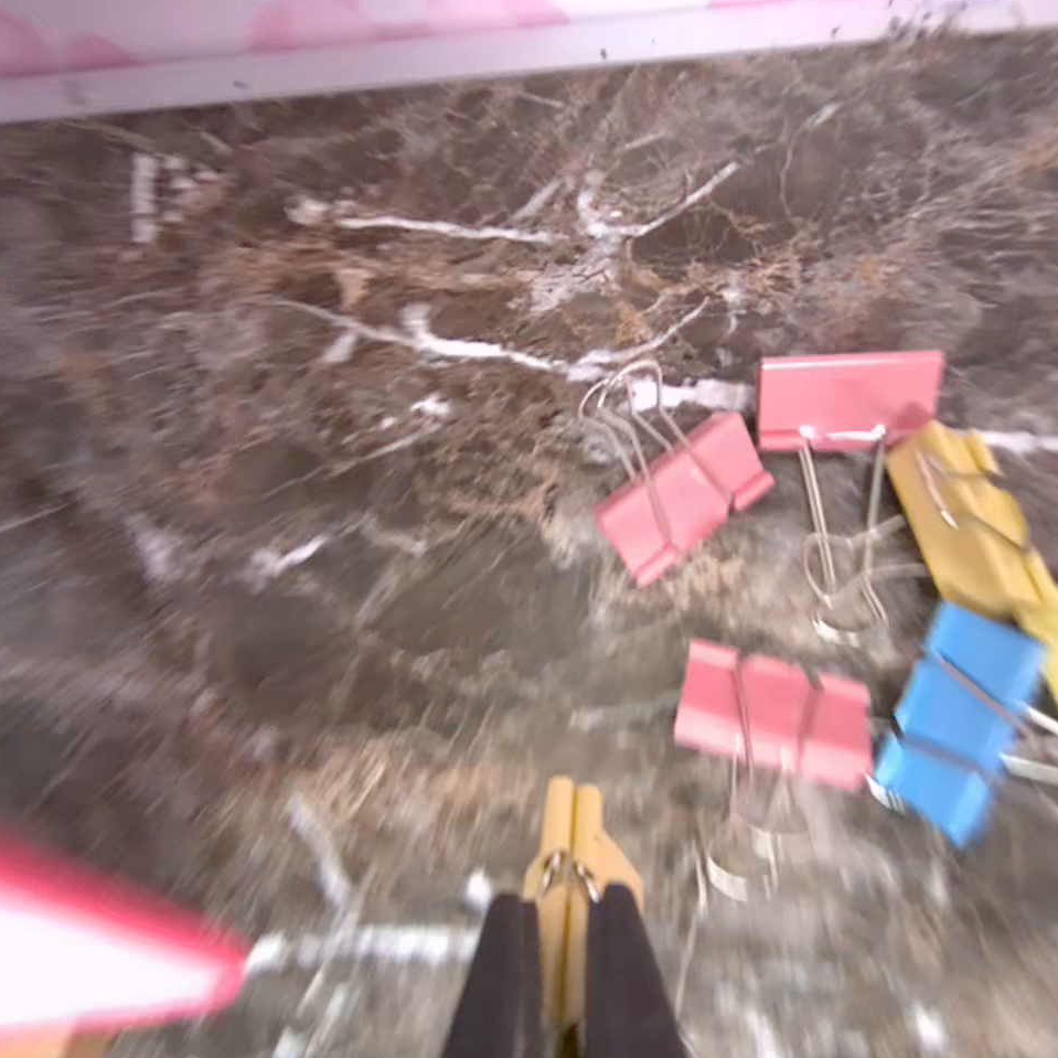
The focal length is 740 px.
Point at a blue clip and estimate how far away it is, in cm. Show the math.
Position in the image: (939, 763)
Edges: (921, 814), (997, 622)
Apparent size = √((997 − 921)² + (814 − 622)²) = 206 px
Physical size ≈ 5.1 cm
Depth = focal length × physical size ÷ apparent size = 740 × 5.1 ÷ 206 = 18.3 cm
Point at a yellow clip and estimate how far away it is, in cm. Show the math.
Position in the image: (990, 575)
Edges: (918, 543), (1014, 500)
Apparent size = √((1014 − 918)² + (543 − 500)²) = 105 px
Physical size ≈ 2.9 cm
Depth = focal length × physical size ÷ apparent size = 740 × 2.9 ÷ 105 = 20.4 cm
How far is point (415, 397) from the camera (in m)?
0.258
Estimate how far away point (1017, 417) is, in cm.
22.6
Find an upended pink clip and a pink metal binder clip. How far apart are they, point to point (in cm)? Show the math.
Upended pink clip: at (755, 713), depth ≈ 20.4 cm
Pink metal binder clip: at (703, 478), depth ≈ 22.3 cm
Offset in the image plane ≈ 6.2 cm
Depth offset = 22.3 − 20.4 = 1.9 cm
Distance = √(offset in the image plane² + depth offset²) = √(6.2² + 1.9²) = 6.5 cm
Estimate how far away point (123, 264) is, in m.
0.290
